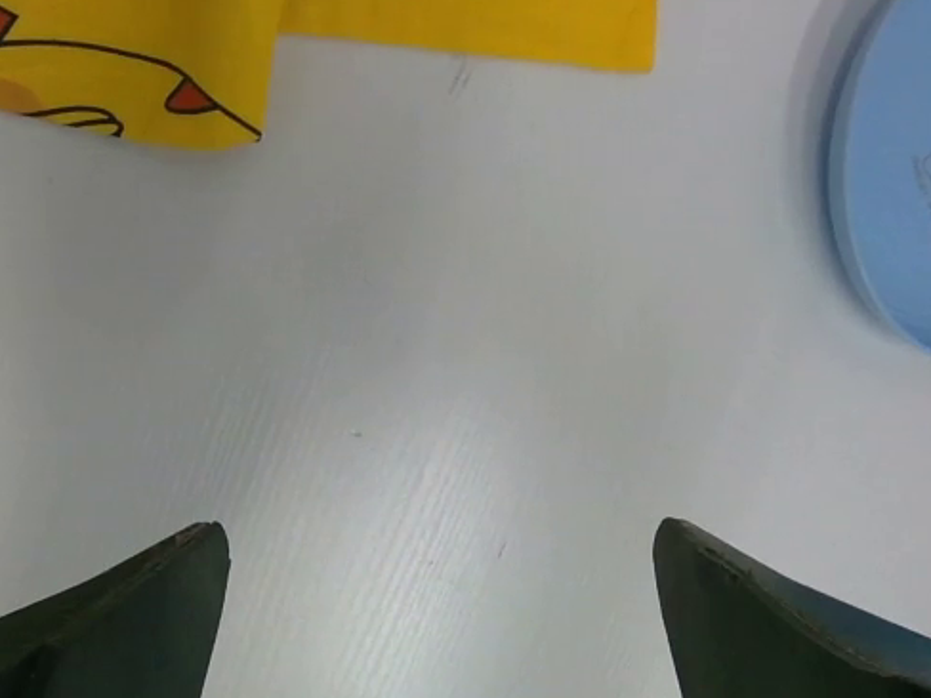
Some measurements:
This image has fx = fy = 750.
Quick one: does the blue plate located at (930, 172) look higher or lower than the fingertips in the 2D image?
higher
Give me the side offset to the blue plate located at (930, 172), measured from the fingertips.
9.8 in to the right
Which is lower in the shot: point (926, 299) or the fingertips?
the fingertips
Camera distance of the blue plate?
14.7 in
